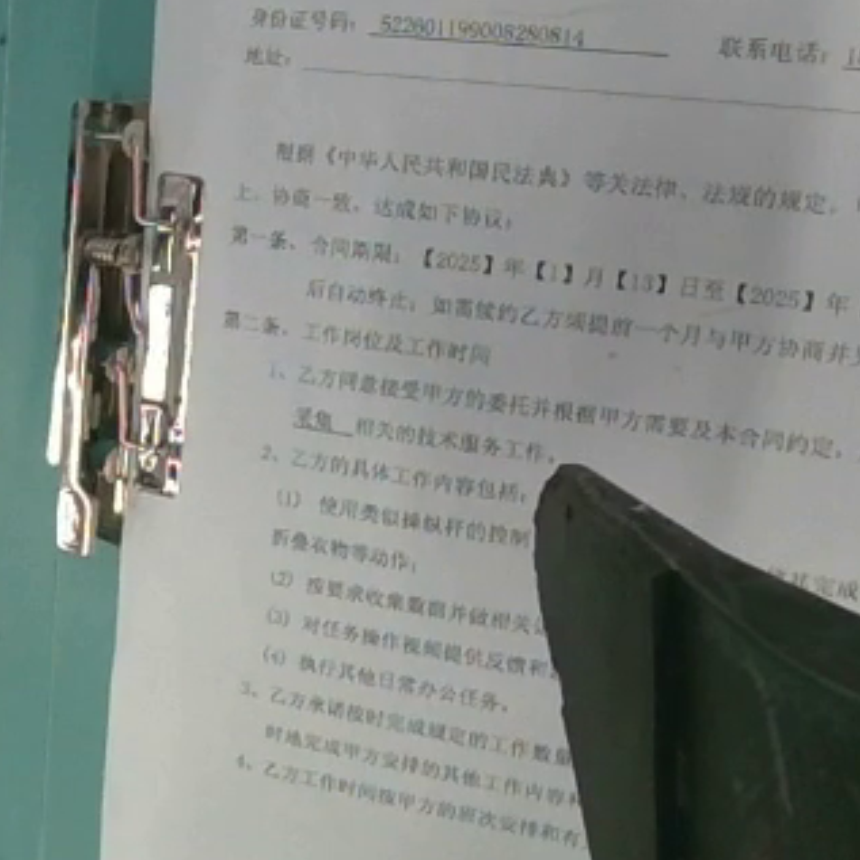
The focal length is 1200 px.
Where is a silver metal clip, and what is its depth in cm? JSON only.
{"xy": [134, 226], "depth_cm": 25.4}
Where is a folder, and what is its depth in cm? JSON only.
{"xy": [77, 326], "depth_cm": 26.2}
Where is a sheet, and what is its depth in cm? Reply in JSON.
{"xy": [774, 50], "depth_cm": 21.5}
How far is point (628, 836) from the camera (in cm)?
11.0
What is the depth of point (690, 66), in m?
0.219
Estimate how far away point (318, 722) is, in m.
0.261
